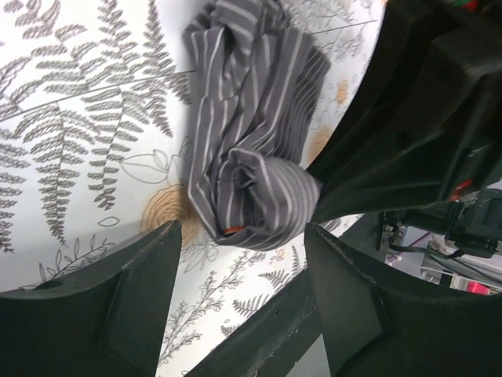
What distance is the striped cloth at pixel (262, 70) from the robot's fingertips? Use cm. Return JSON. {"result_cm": 8}
